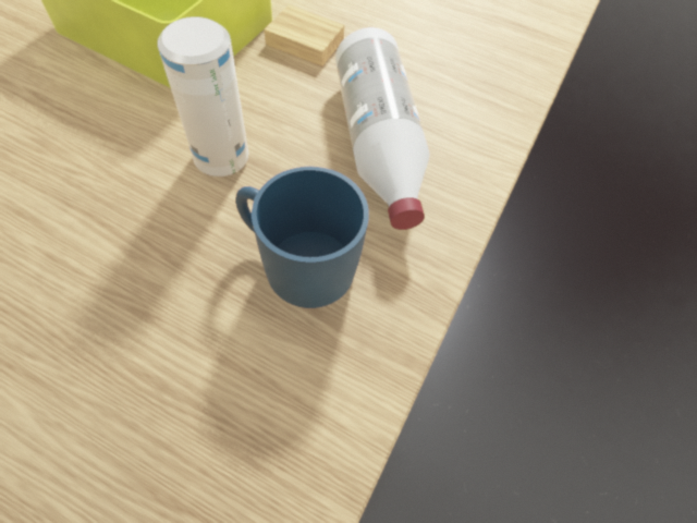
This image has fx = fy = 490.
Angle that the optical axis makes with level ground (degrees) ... 60
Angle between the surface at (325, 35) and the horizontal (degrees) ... 0
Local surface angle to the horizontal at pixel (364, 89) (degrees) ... 34
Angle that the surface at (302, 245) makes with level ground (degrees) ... 0
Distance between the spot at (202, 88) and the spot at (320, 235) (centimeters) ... 15.4
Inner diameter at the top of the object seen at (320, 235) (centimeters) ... 7.7
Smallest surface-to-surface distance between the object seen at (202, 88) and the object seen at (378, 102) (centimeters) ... 9.8
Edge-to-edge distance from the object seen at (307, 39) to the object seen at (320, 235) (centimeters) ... 22.2
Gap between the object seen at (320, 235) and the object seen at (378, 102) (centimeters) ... 3.1
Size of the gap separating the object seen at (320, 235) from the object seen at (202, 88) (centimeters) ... 6.4
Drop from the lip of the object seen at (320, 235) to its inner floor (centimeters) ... 8.1
